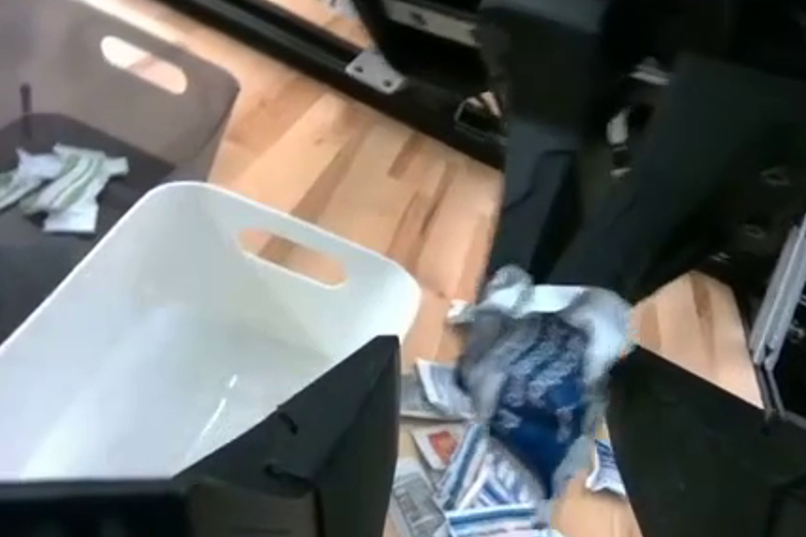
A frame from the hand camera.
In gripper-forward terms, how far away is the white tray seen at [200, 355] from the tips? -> Approximately 18.6 centimeters.
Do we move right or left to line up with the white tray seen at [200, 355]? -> Left.
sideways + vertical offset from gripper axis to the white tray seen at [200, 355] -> Left 14.2 centimeters, then down 10.2 centimeters.
